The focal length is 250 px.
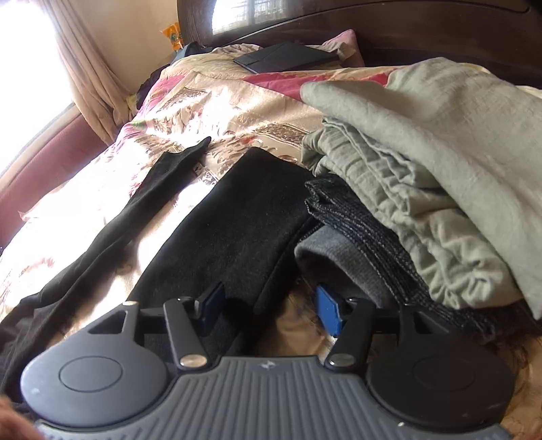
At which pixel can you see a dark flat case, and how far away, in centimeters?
(280, 57), 44.1 centimeters

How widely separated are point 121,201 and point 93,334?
42.1cm

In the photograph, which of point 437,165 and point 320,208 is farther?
point 320,208

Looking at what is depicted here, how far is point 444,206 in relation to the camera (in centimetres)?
7.6

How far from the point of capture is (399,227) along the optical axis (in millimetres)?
95

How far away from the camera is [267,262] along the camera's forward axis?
15.0 cm

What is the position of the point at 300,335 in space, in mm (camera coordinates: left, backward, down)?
(-19, -138, 63)

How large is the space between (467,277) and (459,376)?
1.37 inches

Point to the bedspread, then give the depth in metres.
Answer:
(203, 101), 0.433 metres

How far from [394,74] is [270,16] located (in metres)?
0.57

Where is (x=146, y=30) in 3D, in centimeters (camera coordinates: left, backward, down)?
(93.5, -133.1, -152.6)

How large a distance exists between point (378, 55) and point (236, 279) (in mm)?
539

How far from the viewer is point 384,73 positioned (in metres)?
0.25

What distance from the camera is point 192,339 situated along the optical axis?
0.07 m

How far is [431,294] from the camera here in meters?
0.08

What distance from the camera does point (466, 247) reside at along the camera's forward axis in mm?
63

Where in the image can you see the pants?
(236, 220)

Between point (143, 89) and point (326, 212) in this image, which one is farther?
point (143, 89)

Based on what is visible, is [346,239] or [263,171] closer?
[346,239]

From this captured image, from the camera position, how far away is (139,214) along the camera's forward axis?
12.25 inches
